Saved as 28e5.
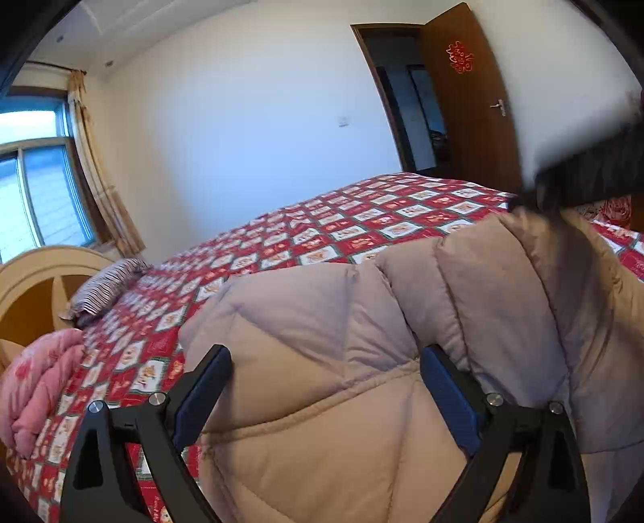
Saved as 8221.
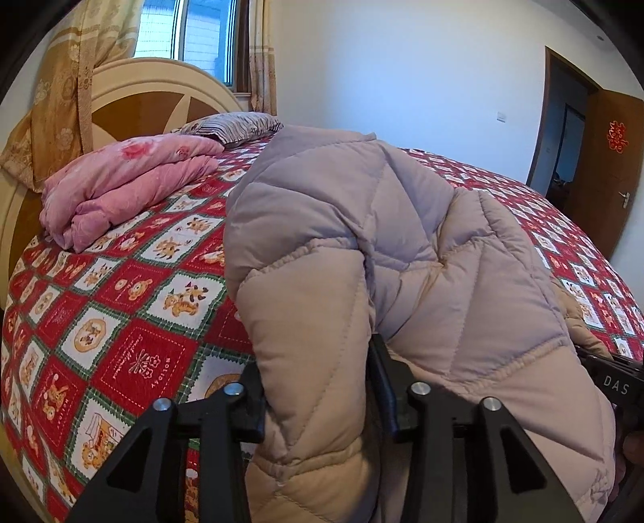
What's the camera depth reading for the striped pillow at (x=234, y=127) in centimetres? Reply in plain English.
Its depth is about 94.0 cm.
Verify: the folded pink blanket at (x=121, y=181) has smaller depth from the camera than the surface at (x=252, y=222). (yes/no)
no
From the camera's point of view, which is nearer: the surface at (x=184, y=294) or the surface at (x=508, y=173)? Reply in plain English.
That would be the surface at (x=184, y=294).
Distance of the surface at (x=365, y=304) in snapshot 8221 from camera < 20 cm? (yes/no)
yes
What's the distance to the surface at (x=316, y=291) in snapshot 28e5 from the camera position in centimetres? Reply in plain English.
The camera is 12.6 cm from the surface at (x=316, y=291) in snapshot 28e5.
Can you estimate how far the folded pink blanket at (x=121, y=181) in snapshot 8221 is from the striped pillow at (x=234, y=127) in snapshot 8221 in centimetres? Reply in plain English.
Best guess: 73.4 cm.
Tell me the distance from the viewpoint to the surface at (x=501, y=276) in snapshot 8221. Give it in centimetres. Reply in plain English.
12.3 cm, roughly.
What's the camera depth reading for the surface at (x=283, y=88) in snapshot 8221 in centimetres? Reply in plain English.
The surface at (x=283, y=88) in snapshot 8221 sits about 168.7 cm away.
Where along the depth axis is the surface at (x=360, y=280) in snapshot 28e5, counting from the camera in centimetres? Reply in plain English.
Around 12.5 cm.
